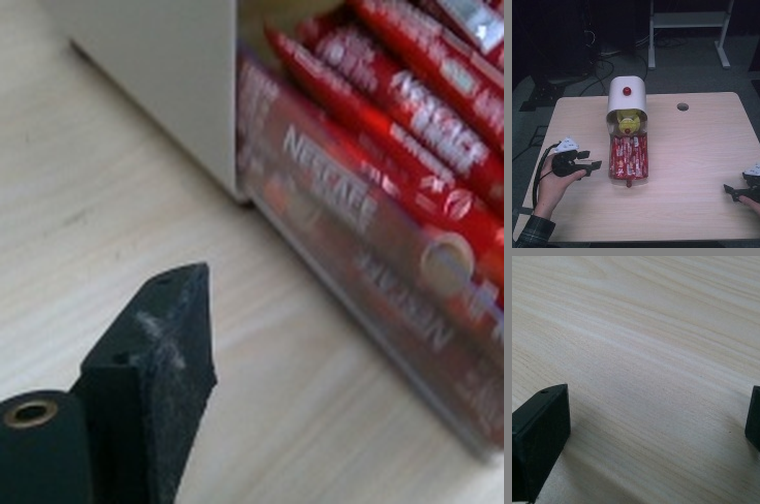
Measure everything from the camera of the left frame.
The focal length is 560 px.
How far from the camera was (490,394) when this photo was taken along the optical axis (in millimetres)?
158

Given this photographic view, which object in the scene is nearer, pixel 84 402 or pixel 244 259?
pixel 84 402

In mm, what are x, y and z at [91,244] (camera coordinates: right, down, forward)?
(-60, -3, 224)

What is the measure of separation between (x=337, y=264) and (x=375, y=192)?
3.8 cm

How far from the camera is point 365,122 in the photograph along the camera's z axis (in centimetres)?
16.2

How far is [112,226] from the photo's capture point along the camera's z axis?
0.754 ft

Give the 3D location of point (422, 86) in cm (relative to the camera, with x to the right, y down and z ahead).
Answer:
(5.3, -5.2, 17.1)

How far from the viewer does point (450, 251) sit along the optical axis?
14.1 centimetres

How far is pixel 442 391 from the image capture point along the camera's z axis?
17.1 cm

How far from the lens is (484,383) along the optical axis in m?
0.159

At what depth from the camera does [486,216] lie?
0.496ft

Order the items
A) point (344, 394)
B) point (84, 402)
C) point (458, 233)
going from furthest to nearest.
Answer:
point (344, 394)
point (458, 233)
point (84, 402)

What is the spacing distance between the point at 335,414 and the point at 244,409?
30 mm

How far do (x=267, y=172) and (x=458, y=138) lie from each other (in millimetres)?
64

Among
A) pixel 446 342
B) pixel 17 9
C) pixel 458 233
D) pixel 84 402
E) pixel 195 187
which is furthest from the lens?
pixel 17 9

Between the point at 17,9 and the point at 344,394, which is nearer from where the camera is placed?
the point at 344,394

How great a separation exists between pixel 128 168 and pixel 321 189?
0.359ft

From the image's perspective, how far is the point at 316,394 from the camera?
188 millimetres

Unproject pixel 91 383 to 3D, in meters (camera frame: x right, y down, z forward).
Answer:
(-0.019, 0.016, 0.070)

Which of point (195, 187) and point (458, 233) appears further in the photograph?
point (195, 187)

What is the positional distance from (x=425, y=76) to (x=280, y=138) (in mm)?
49

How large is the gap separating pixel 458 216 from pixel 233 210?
0.109 m

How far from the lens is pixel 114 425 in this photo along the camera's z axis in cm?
7.1
